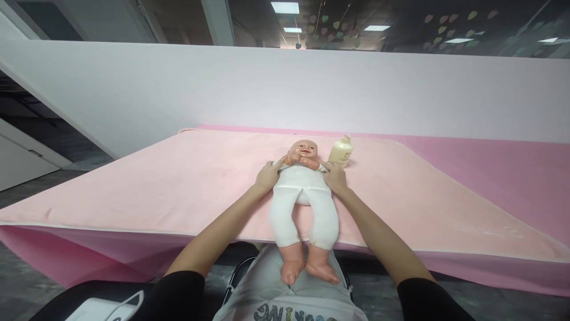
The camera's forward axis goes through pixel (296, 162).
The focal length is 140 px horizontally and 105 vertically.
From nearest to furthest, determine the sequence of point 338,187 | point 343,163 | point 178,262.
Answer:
1. point 178,262
2. point 338,187
3. point 343,163

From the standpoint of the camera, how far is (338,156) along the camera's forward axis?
50.5cm

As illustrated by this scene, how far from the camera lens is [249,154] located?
62.8cm

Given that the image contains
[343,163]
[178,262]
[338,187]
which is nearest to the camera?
[178,262]

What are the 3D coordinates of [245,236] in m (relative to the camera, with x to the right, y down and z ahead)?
(-0.112, 0.218, 0.306)

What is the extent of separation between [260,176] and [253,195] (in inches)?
3.26

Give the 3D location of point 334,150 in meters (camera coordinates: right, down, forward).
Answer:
(0.141, -0.052, 0.507)

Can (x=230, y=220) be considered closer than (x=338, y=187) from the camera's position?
Yes

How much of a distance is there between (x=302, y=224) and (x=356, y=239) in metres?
0.123

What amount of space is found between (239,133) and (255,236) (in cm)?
69.7

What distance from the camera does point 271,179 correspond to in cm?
40.8

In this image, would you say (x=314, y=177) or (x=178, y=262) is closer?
(x=178, y=262)

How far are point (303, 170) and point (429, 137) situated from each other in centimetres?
92.3

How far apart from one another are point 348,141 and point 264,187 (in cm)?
33.2

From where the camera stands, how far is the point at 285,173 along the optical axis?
43.1 cm

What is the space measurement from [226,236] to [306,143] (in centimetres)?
40.8

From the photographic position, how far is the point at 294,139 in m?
0.750

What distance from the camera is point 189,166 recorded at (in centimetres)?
53.8

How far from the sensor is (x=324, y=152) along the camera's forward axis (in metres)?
0.640

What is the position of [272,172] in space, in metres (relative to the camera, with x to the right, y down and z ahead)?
(-0.070, 0.044, 0.422)

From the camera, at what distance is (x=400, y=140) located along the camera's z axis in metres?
0.823

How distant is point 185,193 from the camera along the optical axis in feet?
1.352
